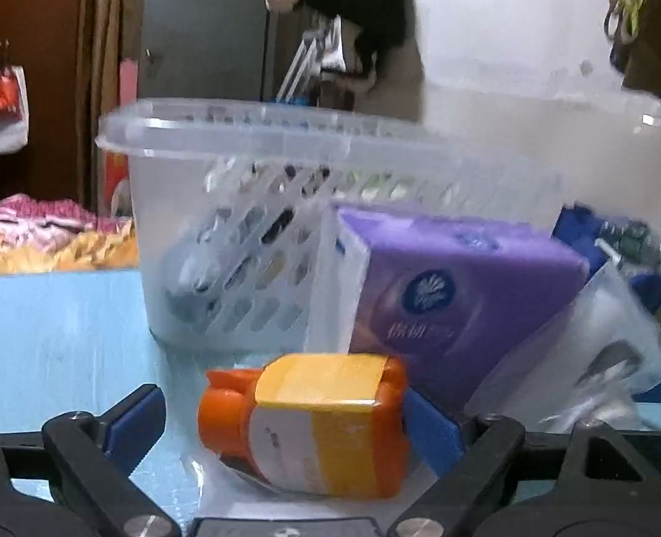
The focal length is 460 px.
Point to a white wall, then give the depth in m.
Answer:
(499, 34), 0.998 m

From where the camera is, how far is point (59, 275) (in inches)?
11.94

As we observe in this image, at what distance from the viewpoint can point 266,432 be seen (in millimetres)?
146

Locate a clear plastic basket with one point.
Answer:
(258, 219)

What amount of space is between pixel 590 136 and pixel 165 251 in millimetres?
902

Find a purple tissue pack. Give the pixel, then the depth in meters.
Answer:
(456,293), 0.181 meters

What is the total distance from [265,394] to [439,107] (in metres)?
1.257

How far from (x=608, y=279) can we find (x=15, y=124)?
238.7cm

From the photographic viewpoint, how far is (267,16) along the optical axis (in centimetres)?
248.7

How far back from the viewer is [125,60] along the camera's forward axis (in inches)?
89.51

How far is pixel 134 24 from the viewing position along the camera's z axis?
2178 millimetres

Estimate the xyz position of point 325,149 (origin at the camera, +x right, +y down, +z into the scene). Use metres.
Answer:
(-0.002, -0.055, 0.209)

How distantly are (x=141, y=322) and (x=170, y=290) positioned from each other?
0.049 meters

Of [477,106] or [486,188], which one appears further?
[477,106]

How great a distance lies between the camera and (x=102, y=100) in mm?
2221

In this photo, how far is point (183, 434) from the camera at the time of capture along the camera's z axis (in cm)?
19.3

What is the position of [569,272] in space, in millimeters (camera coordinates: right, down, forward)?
(115, 1, 200)

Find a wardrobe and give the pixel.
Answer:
[23,34]

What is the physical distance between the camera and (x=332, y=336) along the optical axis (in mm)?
202

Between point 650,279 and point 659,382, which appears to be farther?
point 650,279

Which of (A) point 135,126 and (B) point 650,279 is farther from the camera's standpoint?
(B) point 650,279

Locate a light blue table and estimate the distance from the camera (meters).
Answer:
(23, 330), 0.234 meters

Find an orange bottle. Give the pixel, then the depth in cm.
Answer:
[314, 429], 14.3 cm
